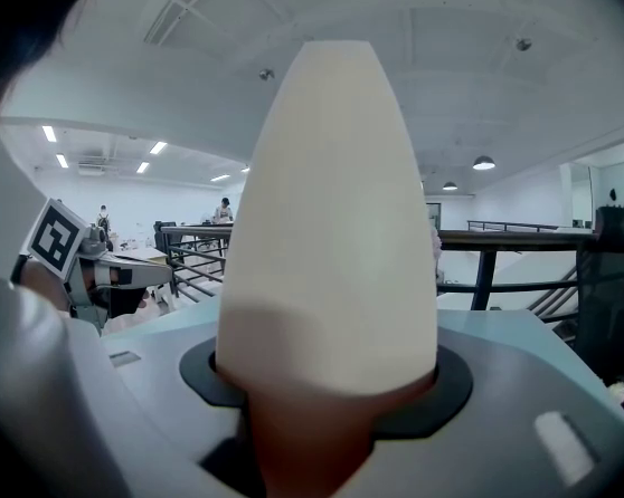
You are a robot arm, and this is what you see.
The camera's distance to the surface at (230, 132) is greater than its distance to the surface at (465, 323) by 1.93 metres.
Ranking the surface at (237, 139) and the surface at (436, 149) by depth, the farther comes out as the surface at (436, 149).
In camera coordinates, the surface at (450, 136) has a depth of 2.82 metres.
